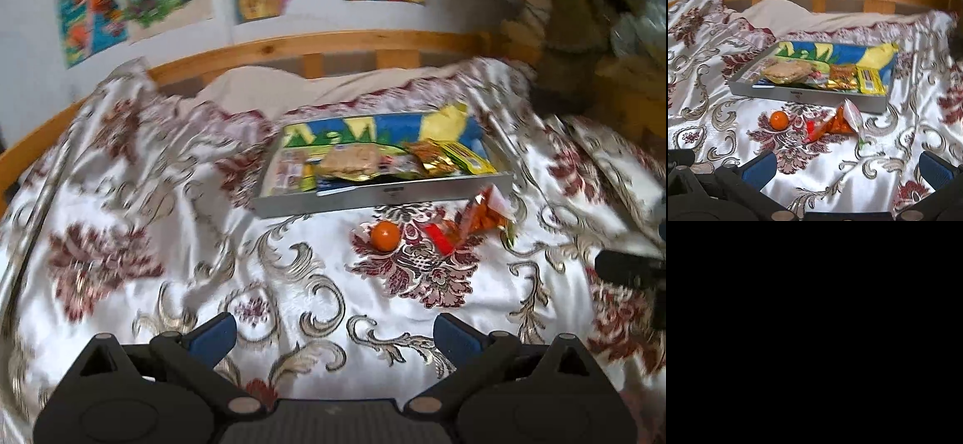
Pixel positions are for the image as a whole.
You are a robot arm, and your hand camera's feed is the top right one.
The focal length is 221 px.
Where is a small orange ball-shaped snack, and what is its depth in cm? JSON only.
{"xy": [778, 120], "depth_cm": 37.2}
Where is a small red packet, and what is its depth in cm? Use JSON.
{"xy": [811, 125], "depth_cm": 38.0}
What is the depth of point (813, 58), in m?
0.59
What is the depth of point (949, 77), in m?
0.43
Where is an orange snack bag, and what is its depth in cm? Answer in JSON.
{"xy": [842, 122], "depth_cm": 34.7}
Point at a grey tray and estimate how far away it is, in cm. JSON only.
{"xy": [816, 97], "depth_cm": 40.0}
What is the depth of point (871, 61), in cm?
56.1
